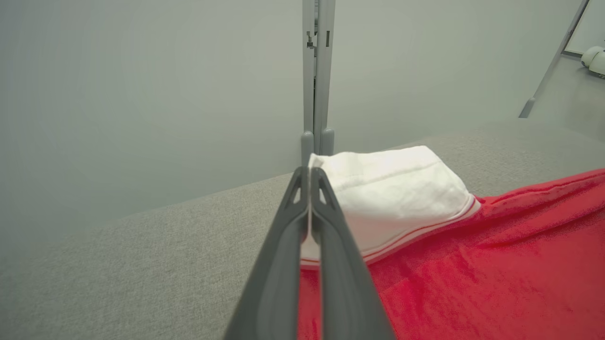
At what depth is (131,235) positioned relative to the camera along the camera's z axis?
24.6cm

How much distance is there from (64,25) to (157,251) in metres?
0.453

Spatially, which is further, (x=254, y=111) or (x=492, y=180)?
(x=254, y=111)

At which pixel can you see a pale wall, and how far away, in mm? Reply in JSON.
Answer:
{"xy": [142, 95], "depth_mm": 479}

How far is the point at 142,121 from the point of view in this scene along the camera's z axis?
508 millimetres

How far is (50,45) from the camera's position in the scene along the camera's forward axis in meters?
0.382

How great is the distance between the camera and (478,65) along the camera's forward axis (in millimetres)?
730

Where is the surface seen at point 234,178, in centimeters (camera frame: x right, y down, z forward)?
(-19.9, 4.6, 67.5)

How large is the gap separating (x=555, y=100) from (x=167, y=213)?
1444 millimetres

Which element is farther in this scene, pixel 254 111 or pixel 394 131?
pixel 394 131

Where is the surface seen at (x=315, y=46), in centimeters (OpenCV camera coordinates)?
(3.1, -27.9, 54.8)

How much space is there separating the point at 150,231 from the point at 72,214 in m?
0.526

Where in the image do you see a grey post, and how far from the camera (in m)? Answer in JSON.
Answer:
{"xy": [321, 71], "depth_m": 0.586}

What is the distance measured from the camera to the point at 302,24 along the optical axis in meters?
0.511

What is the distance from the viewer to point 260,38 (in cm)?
49.8

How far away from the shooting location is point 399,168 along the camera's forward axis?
0.159 m

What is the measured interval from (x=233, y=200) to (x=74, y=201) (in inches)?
21.47

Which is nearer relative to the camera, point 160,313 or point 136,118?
point 160,313

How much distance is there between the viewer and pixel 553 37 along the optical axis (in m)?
0.748
